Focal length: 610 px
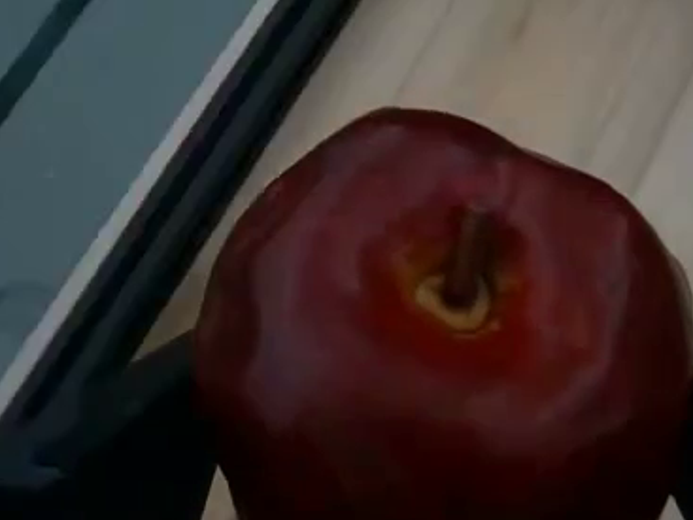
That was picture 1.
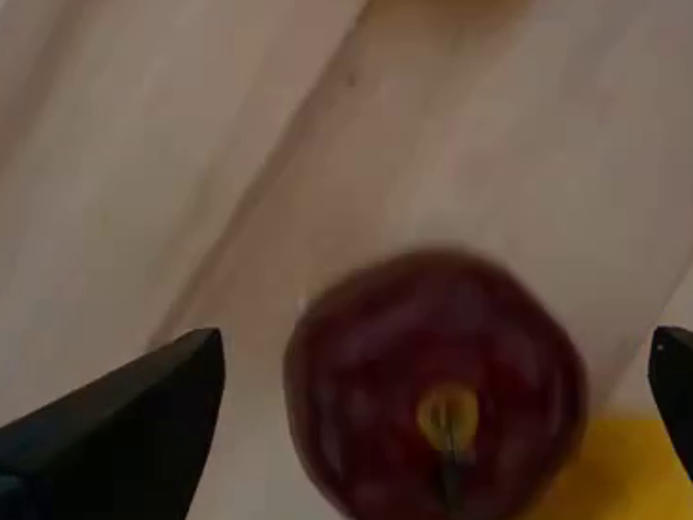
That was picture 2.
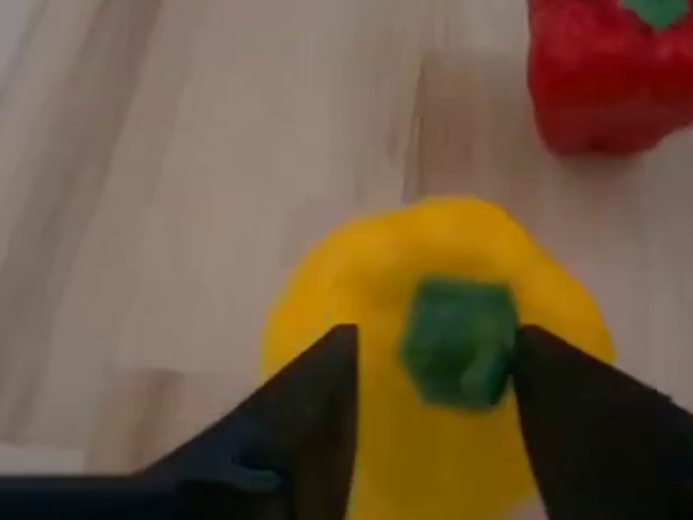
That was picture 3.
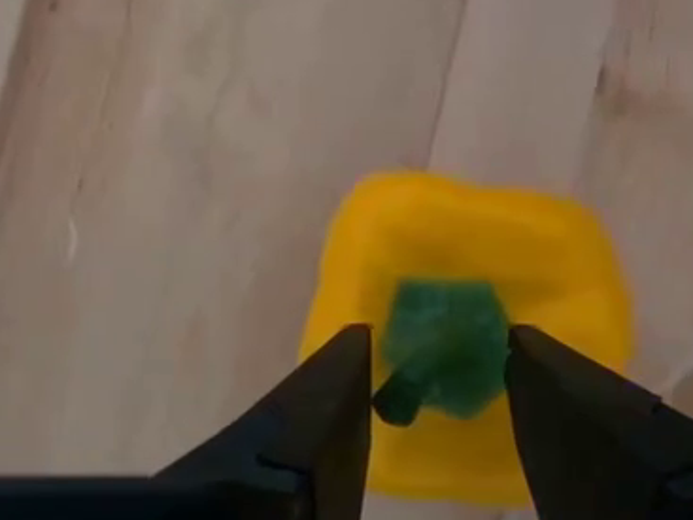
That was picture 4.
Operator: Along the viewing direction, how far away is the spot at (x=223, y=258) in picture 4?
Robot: ~196 mm
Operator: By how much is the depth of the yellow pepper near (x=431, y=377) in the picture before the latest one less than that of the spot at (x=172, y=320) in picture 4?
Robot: 87 mm
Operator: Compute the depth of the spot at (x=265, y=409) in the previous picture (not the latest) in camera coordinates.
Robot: ~74 mm
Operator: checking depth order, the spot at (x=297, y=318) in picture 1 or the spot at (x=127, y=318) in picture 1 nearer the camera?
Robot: the spot at (x=297, y=318) in picture 1
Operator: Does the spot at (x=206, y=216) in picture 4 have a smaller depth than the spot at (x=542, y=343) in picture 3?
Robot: no
